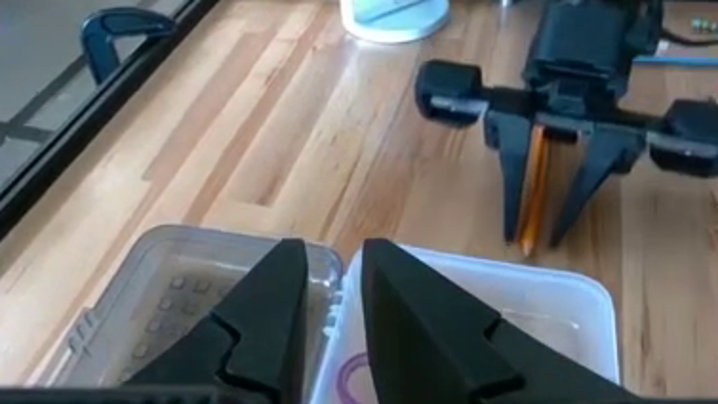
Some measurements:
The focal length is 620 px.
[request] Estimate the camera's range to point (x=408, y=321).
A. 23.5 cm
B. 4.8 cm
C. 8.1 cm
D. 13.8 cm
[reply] C.
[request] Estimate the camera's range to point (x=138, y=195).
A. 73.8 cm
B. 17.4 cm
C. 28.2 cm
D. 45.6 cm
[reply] D.
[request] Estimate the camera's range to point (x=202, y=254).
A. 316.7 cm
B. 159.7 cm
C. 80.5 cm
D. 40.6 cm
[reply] D.
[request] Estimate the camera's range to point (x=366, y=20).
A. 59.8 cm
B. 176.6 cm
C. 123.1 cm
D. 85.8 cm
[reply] A.
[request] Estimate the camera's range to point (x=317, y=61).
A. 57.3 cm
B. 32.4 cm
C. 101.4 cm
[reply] A.
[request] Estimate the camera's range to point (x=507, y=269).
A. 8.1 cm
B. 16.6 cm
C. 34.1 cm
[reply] C.
